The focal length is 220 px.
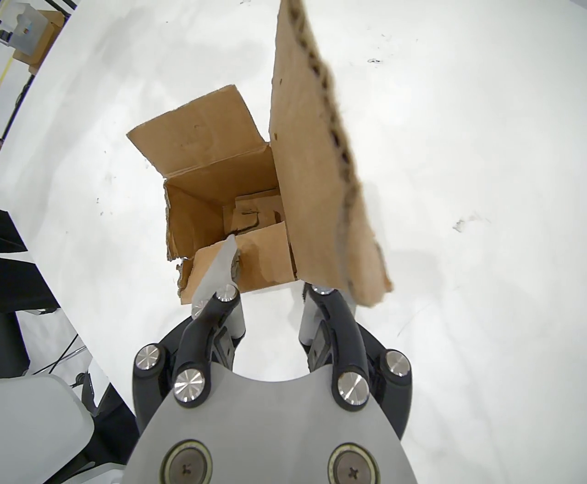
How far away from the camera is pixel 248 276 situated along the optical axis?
0.12 metres

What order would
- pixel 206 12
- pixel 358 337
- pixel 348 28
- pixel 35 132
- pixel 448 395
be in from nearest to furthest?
pixel 358 337, pixel 448 395, pixel 348 28, pixel 206 12, pixel 35 132

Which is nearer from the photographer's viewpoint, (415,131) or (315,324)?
(315,324)

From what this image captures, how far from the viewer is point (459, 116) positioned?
0.16 m

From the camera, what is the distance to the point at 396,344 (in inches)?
6.61

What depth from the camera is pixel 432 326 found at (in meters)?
0.16

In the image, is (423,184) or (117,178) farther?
(117,178)

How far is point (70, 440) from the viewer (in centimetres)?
28.2

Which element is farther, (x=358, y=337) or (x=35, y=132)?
(x=35, y=132)

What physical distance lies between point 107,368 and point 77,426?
14.8cm

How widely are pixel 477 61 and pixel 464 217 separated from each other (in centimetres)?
13.4

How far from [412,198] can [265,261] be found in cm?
13.3

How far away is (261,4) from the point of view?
225mm

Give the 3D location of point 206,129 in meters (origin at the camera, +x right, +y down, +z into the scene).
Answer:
(-0.040, -0.063, 0.123)

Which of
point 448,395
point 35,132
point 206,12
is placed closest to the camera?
point 448,395

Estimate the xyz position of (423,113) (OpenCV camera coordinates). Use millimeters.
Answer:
(123, -105, 170)

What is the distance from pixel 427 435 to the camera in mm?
155

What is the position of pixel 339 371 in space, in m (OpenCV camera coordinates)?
(0.018, 0.038, 0.063)

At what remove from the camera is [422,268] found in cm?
16.6

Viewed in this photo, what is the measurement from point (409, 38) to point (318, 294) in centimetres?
24.4

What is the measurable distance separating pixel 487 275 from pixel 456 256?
0.084ft

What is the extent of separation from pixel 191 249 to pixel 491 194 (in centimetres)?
23.2

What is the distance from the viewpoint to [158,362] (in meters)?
0.07
